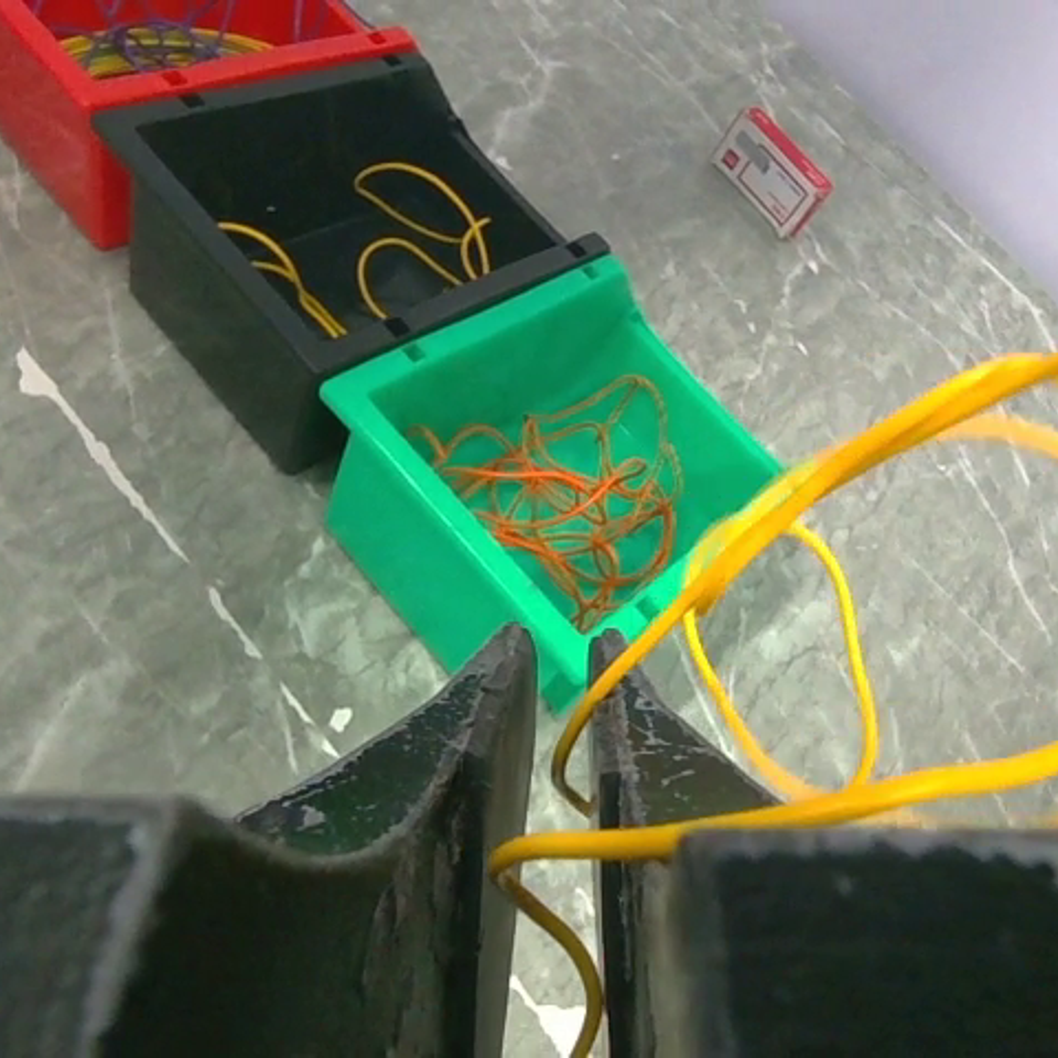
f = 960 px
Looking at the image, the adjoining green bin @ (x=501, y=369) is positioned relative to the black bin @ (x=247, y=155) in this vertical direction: down.
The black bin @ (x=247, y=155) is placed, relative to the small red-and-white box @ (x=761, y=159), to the left in this shot.
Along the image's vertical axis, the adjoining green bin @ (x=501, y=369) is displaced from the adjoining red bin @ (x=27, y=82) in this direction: down.
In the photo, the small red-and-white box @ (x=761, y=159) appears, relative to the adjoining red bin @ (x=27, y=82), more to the right.
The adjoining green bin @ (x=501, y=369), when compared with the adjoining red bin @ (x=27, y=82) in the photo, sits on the right.
